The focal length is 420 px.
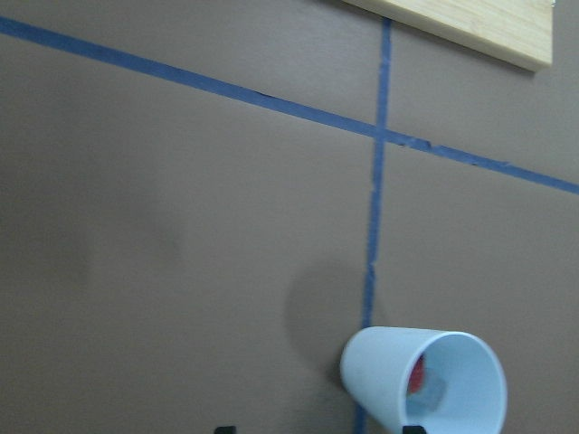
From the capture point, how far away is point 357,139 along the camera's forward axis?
12.78 inches

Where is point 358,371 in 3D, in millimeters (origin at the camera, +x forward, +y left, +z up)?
(270, -44, -97)

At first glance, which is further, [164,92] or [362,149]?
[362,149]

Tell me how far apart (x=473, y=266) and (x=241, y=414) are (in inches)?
8.85

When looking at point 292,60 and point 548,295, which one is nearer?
point 292,60

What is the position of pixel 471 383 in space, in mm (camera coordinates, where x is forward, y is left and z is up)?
(269, -116, -105)

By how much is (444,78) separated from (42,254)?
1.088 feet

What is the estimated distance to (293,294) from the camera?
0.972 ft

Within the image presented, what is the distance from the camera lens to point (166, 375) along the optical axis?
26.1cm

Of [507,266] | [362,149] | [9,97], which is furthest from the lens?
[507,266]

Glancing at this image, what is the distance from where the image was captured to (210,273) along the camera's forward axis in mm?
275

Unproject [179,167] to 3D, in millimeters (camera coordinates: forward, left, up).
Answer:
(272, 71, 34)

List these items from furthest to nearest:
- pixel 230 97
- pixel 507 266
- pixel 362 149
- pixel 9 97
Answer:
pixel 507 266 > pixel 362 149 > pixel 230 97 > pixel 9 97

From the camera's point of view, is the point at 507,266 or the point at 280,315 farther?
the point at 507,266

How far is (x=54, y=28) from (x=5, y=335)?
7.09 inches

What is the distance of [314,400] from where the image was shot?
296mm

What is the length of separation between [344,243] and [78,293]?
180mm

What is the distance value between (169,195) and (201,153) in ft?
0.116

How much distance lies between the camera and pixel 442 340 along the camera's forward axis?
26.9 cm

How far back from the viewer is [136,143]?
263mm

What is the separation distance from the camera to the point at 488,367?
0.258 m

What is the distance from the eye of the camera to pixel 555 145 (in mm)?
410

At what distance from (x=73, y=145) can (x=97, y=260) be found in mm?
70
